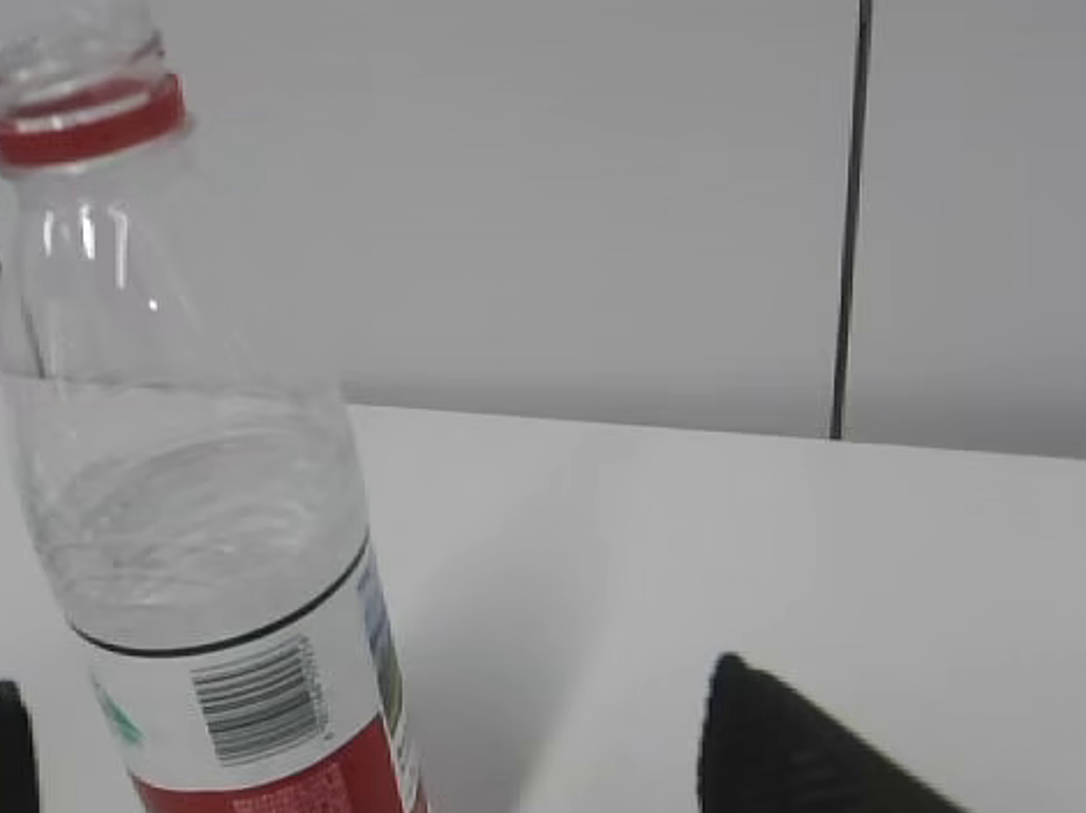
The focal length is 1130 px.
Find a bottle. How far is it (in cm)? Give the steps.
Pixel: (190, 474)
Endpoints: (44, 568), (359, 470)
Apparent size = sqrt((359 - 44)^2 + (568 - 470)^2) = 330 px
Actual size: about 6.0 cm
Distance = focal length * actual size / apparent size = 1130 * 6.0 / 330 = 20.5 cm
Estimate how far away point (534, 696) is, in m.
0.354
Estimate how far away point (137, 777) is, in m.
0.233
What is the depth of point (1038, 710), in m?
0.316
